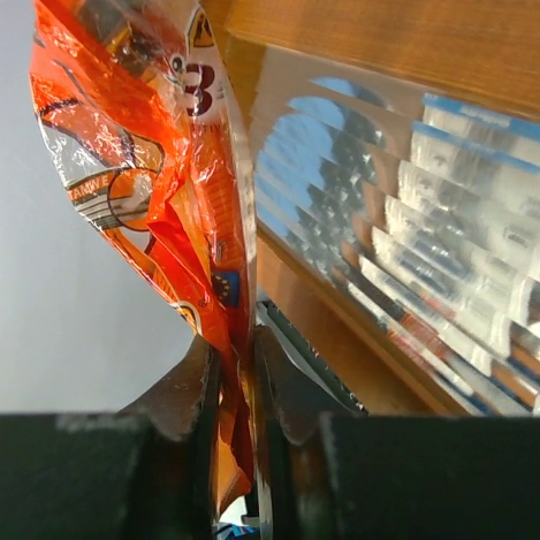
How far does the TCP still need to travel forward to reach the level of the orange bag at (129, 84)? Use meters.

0.032

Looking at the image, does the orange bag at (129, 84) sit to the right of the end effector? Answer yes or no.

no

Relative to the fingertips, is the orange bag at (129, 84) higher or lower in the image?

higher

